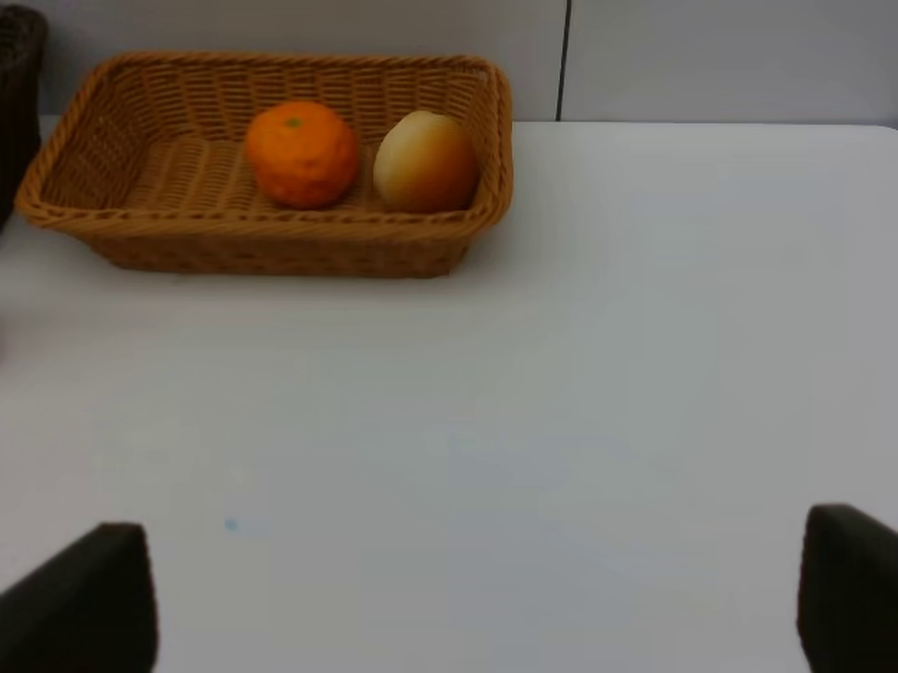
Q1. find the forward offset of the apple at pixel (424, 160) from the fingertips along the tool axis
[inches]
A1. Approximately 16.9 inches

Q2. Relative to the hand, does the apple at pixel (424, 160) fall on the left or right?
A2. Left

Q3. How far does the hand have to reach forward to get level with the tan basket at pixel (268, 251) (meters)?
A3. Approximately 0.411 meters

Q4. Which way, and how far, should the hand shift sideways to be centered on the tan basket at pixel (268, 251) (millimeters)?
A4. Left 114 millimeters

